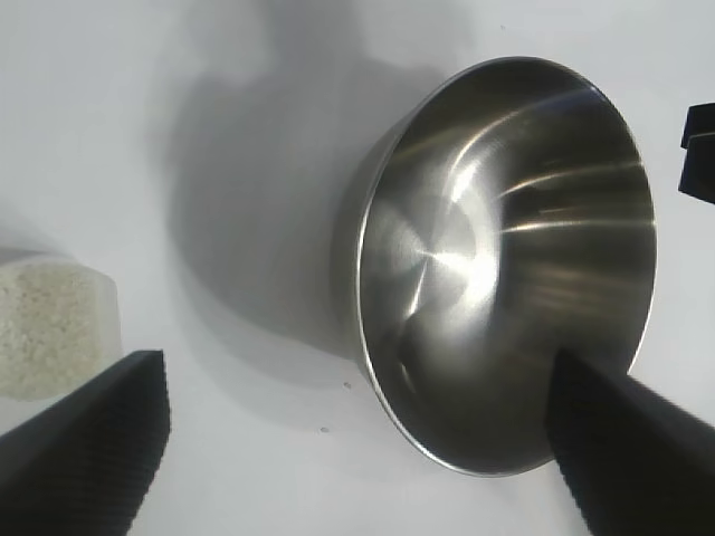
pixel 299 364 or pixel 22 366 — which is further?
pixel 299 364

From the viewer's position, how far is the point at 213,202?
313mm

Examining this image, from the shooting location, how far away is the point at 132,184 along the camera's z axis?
0.958 feet

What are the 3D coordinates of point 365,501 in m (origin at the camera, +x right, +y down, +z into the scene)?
(0.000, 0.161, 0.383)

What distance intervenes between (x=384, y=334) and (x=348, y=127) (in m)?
0.126

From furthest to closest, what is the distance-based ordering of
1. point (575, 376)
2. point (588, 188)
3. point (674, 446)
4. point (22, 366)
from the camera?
point (588, 188) > point (22, 366) > point (575, 376) > point (674, 446)

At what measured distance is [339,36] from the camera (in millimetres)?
333

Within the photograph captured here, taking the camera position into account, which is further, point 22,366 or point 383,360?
point 383,360

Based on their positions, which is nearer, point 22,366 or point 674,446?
point 674,446

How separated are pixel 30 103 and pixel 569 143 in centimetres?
27.4

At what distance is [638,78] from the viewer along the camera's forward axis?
45.0 centimetres

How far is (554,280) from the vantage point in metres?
0.360

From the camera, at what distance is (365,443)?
1.248 ft

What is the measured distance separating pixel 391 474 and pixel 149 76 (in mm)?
287

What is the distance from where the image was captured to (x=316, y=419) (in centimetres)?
36.1

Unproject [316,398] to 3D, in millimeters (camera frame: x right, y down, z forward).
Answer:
(-31, 87, 359)

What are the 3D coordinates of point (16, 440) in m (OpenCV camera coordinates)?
(-0.051, 0.027, 0.085)

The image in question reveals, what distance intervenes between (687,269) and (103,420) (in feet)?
1.730

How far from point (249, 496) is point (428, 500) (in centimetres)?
13.4

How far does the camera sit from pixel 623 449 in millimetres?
94

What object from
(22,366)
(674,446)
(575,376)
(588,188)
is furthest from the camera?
(588,188)

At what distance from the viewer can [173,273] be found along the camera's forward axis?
1.002 feet
